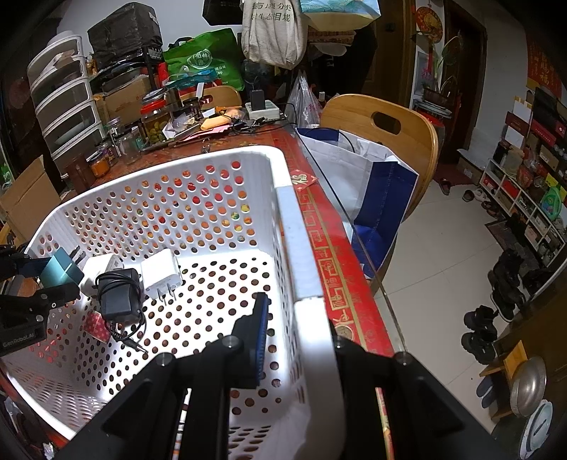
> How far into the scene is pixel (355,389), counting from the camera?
~6 cm
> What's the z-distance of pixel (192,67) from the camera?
~82 cm
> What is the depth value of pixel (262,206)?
~22 cm
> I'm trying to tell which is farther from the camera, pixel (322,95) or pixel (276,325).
Pixel (322,95)
